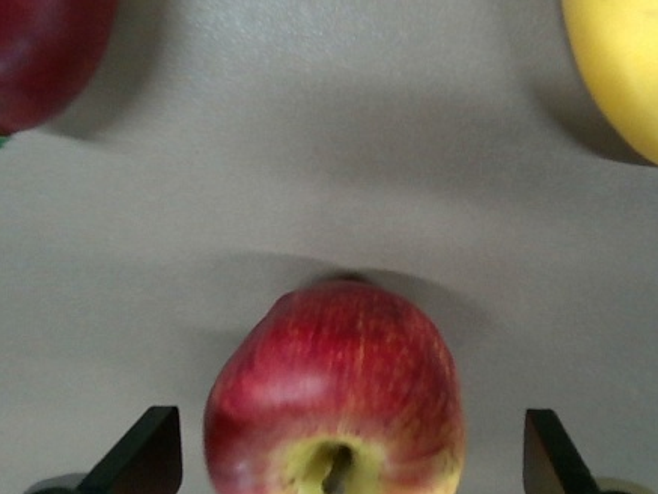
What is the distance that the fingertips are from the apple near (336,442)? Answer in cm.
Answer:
1.9
